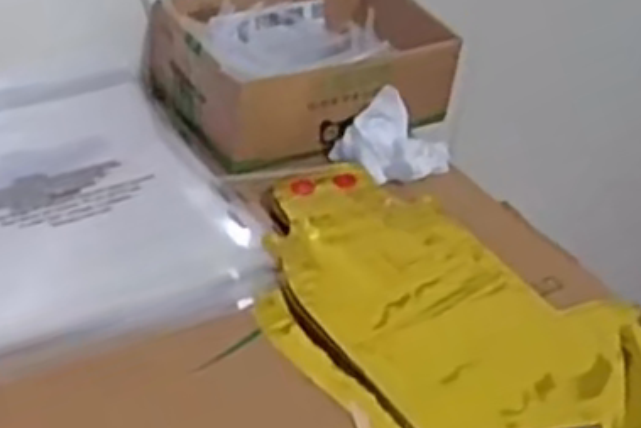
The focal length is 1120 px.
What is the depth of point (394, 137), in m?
0.730
